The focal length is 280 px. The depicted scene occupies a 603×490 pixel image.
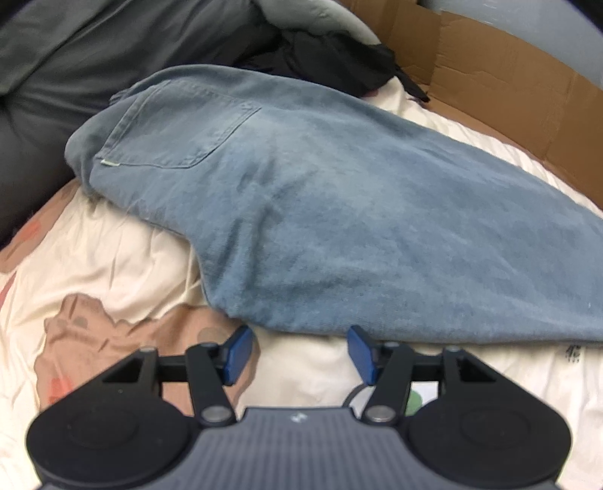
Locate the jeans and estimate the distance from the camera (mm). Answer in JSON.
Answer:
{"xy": [339, 211], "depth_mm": 206}

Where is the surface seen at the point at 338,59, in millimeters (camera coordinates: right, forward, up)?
(49, 297, 269)

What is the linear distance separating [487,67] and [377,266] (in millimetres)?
533

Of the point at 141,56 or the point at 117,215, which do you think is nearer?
the point at 117,215

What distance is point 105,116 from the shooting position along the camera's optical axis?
0.759 ft

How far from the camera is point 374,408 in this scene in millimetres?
60

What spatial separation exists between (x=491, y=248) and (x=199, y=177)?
24.9cm

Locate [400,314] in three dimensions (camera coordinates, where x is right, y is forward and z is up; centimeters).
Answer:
(6.0, 15.9, -3.3)

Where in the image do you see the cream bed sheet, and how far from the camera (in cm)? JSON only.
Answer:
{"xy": [124, 260], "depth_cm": 19.5}

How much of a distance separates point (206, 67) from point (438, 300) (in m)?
0.376

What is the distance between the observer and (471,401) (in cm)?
5.5

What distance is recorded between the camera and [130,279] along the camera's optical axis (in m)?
0.188

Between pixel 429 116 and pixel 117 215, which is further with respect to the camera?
pixel 429 116

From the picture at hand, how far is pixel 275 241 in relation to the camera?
0.188 m

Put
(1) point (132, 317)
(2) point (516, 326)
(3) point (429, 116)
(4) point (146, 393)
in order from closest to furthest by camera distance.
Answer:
(4) point (146, 393) → (2) point (516, 326) → (1) point (132, 317) → (3) point (429, 116)

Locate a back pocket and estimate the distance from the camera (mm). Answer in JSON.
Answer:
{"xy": [177, 124], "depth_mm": 264}

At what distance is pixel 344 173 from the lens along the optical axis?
23.2 centimetres

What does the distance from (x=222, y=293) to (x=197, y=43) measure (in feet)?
1.336

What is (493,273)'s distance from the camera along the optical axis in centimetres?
17.5

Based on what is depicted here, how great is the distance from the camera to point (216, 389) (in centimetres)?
7.0
